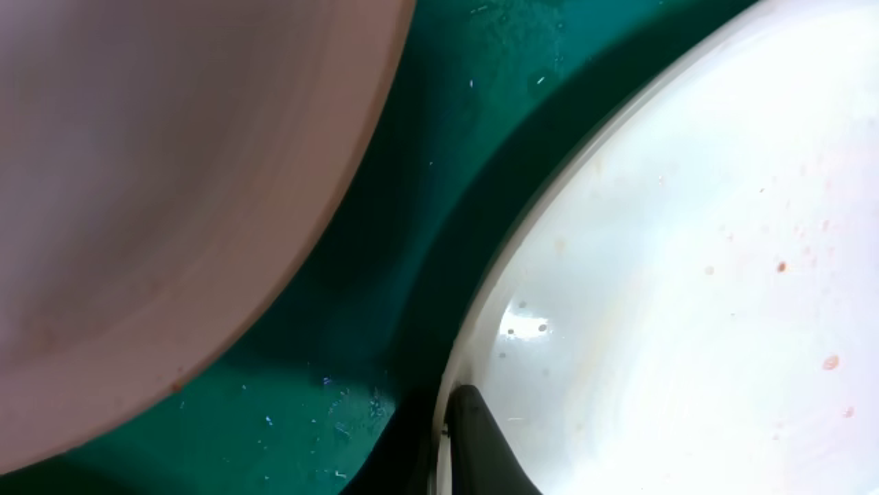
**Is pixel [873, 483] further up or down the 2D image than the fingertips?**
down

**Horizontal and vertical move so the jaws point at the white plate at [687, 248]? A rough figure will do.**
5 cm right and 3 cm up

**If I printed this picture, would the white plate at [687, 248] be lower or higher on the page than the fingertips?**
higher

